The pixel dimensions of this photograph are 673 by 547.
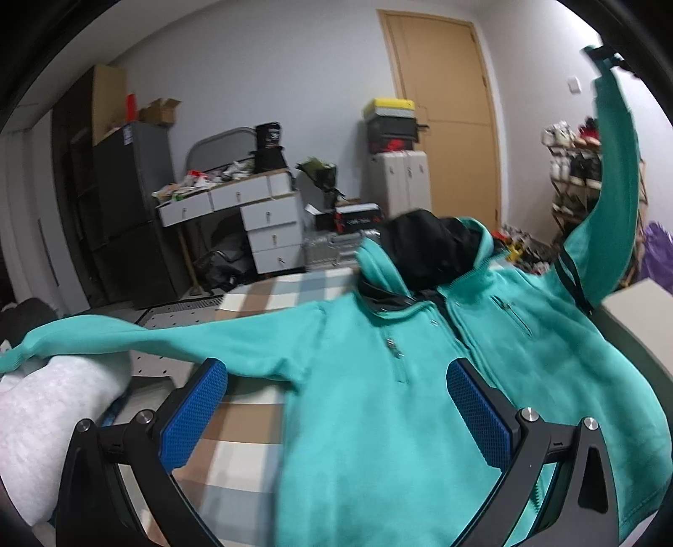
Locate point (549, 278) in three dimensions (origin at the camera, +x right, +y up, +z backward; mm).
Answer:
(390, 17, -351)

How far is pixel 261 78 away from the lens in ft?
4.22

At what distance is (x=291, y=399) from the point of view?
0.26 metres

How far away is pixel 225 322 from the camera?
27.8 cm

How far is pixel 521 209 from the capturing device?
156.3 centimetres

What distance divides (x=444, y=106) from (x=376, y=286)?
181.7 centimetres

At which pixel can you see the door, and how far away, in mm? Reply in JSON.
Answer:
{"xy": [445, 122], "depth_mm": 1482}

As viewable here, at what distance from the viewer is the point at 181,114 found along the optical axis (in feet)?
4.38

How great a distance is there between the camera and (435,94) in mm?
1381

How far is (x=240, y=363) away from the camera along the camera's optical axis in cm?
25.4

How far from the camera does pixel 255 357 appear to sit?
0.28 metres

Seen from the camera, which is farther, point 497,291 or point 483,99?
point 483,99

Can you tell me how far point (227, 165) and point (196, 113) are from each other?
1.806 feet

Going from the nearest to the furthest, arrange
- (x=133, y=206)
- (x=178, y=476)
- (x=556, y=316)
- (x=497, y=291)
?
(x=178, y=476) < (x=556, y=316) < (x=497, y=291) < (x=133, y=206)

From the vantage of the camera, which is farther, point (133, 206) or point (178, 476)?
point (133, 206)

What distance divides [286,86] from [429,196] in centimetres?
120.5

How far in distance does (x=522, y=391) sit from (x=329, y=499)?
0.706ft

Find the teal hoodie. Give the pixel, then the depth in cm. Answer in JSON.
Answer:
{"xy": [378, 378], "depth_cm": 27.3}

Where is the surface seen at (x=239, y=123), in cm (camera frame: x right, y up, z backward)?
(-65.9, 113.0, -142.7)
